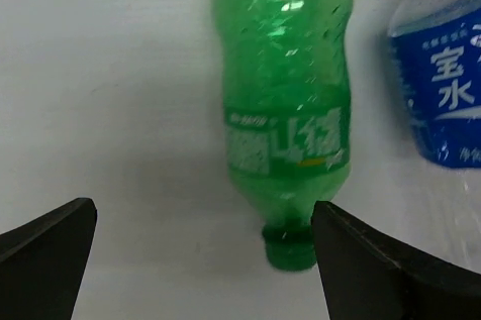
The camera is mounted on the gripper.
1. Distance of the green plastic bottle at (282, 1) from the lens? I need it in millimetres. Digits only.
161
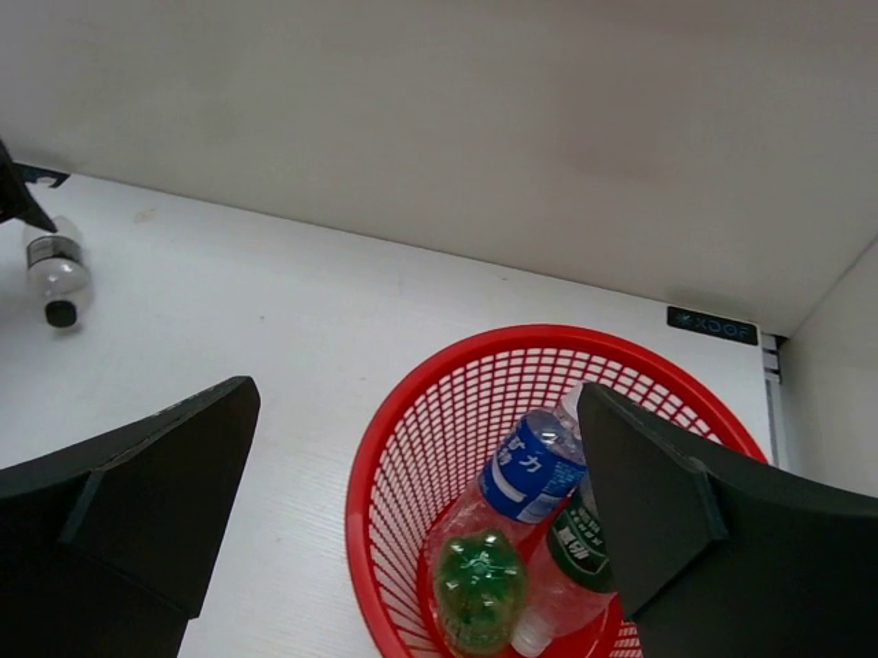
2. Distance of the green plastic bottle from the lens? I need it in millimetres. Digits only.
340
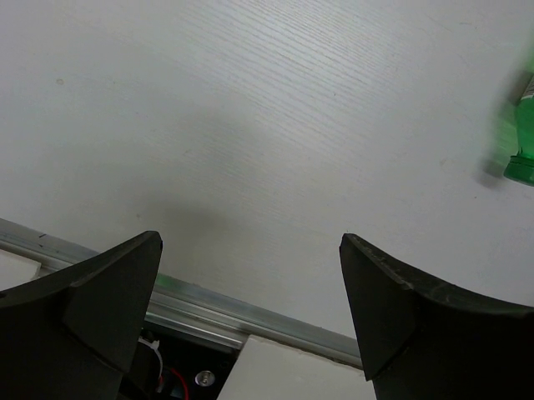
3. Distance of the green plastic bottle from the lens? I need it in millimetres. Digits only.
273
